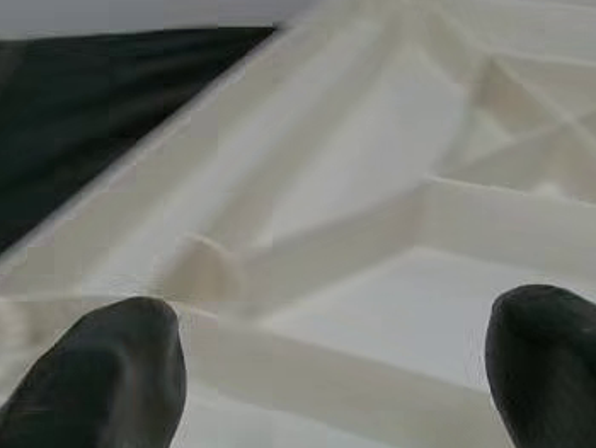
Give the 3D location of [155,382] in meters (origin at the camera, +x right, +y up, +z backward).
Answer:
(-0.018, -0.020, -0.085)

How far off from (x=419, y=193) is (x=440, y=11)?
0.27m

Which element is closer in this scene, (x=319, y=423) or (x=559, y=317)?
(x=559, y=317)

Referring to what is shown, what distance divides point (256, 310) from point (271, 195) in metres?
0.07

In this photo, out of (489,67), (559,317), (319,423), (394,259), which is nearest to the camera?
(559,317)

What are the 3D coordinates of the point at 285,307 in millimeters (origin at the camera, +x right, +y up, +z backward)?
(-5, -32, -267)

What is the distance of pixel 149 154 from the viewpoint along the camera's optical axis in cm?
30.6

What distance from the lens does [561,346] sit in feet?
0.26

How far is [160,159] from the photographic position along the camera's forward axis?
12.18 inches

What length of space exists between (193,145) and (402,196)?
99 mm

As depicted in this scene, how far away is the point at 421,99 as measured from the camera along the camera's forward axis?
415mm

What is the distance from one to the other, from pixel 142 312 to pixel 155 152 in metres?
0.23

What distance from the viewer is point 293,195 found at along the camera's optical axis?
1.062 feet

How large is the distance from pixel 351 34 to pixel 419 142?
0.482 ft

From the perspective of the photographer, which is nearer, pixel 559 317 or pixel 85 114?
pixel 559 317

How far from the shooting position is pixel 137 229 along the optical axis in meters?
0.29

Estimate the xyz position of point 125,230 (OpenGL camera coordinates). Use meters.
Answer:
(-0.072, -0.003, -0.289)

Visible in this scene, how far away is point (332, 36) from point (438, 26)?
3.70 inches

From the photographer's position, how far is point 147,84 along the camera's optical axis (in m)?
0.46

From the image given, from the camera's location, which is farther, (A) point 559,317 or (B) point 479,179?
(B) point 479,179

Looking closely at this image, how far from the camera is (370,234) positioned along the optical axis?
29.9 centimetres

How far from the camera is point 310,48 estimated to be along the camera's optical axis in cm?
44.0

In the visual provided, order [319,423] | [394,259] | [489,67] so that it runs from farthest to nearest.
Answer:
[489,67], [394,259], [319,423]
